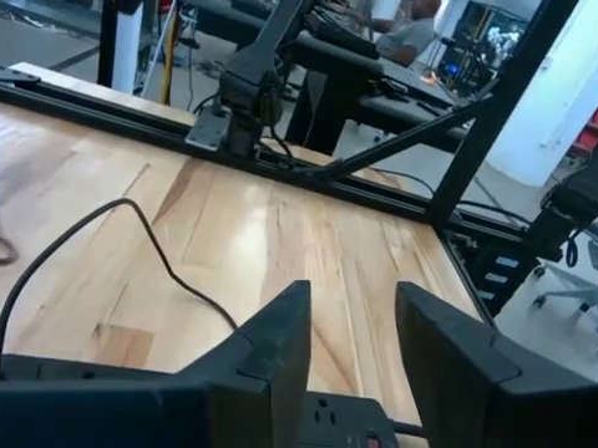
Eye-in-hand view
depth from camera for the surface at 118,98
0.714 m
From the camera, how far is the surface at 146,408?
0.036 m
Given the surface at 421,181 and the strip at 327,417, return the one closer to the camera.
the strip at 327,417
